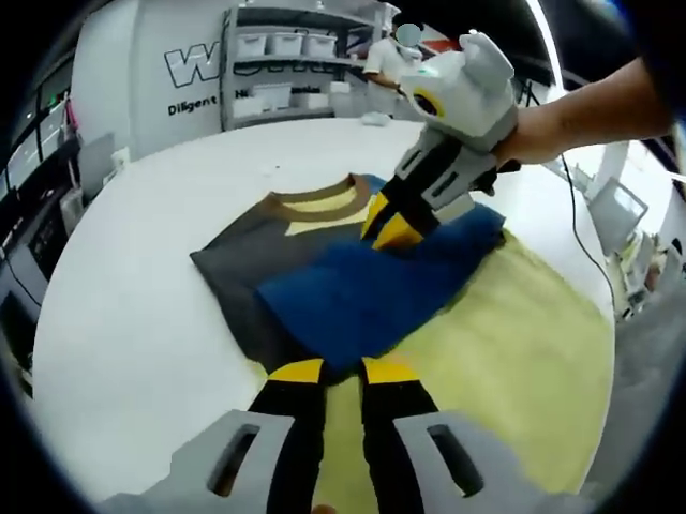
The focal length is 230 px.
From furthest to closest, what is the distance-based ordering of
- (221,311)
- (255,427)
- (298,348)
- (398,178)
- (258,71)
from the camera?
(258,71)
(398,178)
(221,311)
(298,348)
(255,427)

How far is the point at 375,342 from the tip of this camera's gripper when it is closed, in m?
0.02

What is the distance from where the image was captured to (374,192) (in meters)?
0.29

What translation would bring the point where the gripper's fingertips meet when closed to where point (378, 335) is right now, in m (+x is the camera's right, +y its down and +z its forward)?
(0.022, -0.001, 0.012)

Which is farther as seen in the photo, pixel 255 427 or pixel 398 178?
pixel 398 178

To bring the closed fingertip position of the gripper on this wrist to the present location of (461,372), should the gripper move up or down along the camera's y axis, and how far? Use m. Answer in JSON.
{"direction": "down", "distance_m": 0.025}

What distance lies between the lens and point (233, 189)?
11.49 inches

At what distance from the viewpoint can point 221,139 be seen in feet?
1.92

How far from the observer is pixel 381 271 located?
16.8cm

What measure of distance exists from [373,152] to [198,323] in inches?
18.59

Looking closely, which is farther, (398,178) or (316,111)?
(316,111)

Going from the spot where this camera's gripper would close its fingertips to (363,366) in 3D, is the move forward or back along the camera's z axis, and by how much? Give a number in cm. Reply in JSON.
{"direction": "back", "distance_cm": 2.3}

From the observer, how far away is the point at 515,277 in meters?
0.19

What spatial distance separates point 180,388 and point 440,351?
170mm

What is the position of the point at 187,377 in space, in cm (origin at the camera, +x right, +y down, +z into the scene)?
(-10.1, 7.6, 10.1)

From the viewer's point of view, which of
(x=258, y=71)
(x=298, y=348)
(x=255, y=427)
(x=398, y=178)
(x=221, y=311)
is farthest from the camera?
(x=258, y=71)

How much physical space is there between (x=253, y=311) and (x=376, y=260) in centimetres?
9.7

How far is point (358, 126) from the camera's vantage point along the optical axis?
771mm

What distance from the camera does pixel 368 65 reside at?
3.613 ft

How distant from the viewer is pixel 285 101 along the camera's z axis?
1.82 m

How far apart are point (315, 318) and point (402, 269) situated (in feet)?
0.25

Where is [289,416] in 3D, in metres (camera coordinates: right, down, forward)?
(-0.019, 0.054, 0.061)

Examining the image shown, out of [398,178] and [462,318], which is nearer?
[462,318]

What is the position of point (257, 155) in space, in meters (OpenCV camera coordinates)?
(-0.188, -0.212, 0.420)

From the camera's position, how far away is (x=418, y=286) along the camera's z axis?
162 millimetres

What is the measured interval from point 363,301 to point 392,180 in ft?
0.40

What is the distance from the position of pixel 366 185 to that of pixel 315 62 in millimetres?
2408
